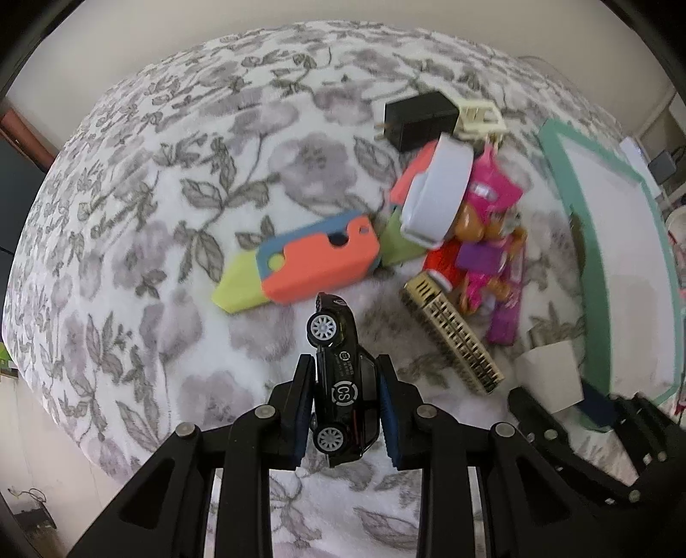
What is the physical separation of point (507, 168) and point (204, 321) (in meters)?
0.270

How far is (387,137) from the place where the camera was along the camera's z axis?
0.596 ft

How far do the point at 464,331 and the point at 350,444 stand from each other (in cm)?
8.7

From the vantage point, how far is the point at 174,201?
18.3 centimetres

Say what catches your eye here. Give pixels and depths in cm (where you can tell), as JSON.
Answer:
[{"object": "orange-and-green toy knife", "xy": [300, 262], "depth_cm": 14.4}, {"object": "white band", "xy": [437, 189]}, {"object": "black toy car", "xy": [343, 378], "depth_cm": 9.5}, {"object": "black plug adapter", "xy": [420, 116], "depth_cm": 15.0}, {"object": "floral blanket", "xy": [172, 215], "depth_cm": 18.0}]

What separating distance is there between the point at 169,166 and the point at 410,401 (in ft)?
0.895

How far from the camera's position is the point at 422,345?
151 mm

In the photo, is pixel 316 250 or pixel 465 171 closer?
pixel 465 171

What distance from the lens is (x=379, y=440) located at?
0.139 metres

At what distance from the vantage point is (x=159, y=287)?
165 mm

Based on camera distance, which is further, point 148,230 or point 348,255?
point 148,230

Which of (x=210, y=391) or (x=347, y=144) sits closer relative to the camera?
(x=210, y=391)

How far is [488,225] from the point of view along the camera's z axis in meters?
0.114

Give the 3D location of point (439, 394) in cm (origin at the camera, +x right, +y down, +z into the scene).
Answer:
(5.9, 6.0, 14.4)

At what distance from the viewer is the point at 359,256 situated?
0.143 m

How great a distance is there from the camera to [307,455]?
13.6cm

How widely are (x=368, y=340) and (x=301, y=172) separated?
13.1 centimetres

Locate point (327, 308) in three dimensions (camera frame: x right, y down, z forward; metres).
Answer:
(-0.006, 0.005, 0.102)
